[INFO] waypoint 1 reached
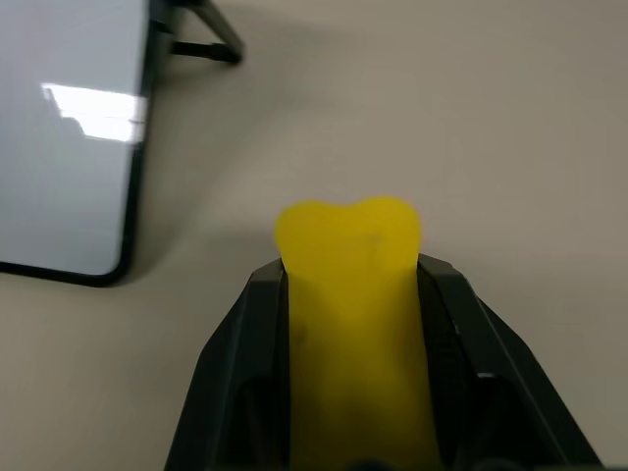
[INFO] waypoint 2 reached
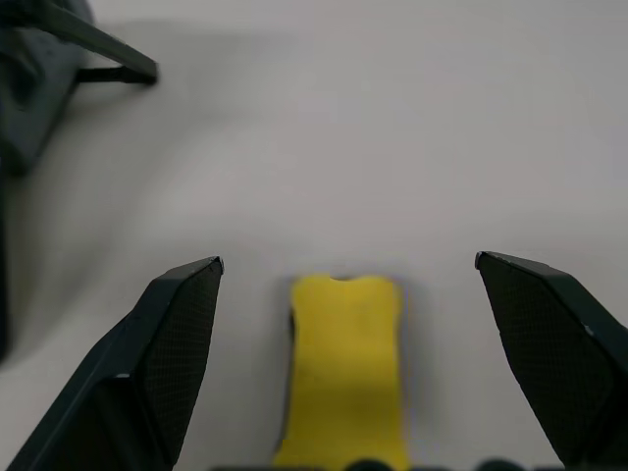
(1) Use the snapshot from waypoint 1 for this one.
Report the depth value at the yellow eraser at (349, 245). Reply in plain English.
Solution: The depth is 9.0 cm.
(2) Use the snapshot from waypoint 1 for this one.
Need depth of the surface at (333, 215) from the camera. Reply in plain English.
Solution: Around 9.4 cm.
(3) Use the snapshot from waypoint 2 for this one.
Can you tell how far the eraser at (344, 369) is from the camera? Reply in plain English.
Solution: Estimated at 11.9 cm.
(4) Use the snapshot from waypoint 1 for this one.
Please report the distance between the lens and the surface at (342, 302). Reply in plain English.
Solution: I'd say 8.4 cm.
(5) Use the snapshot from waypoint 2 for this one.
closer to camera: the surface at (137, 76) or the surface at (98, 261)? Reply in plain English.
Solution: Closer: the surface at (98, 261)
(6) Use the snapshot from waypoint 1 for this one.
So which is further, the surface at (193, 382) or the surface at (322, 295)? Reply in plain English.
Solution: Probably the surface at (322, 295).
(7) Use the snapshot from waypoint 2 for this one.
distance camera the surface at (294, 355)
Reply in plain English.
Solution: Roughly 13.4 cm from the viewpoint.
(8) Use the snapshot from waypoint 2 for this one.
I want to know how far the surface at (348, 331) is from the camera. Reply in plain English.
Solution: The camera is 12.5 cm from the surface at (348, 331).
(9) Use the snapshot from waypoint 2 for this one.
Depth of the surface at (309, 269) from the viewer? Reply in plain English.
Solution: 14.9 cm, roughly.
